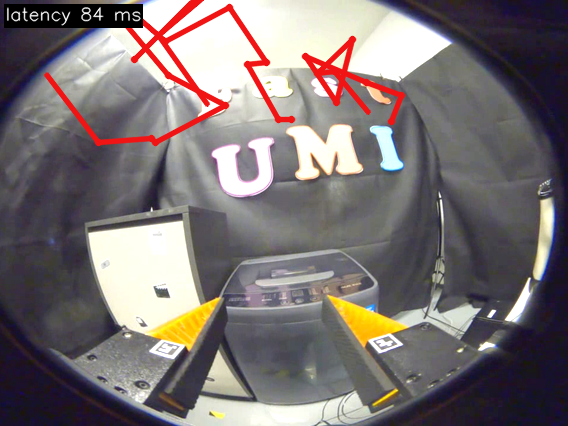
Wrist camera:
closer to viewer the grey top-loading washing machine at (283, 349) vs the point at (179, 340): point at (179, 340)
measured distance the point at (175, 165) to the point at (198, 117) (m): 0.319
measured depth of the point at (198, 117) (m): 0.812
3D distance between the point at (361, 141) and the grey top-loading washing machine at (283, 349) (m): 0.967
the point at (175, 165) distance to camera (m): 0.789
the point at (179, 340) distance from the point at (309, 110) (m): 1.009
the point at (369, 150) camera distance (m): 0.820
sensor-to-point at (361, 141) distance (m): 0.820
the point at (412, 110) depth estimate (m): 0.847
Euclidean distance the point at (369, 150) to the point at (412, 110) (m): 0.573
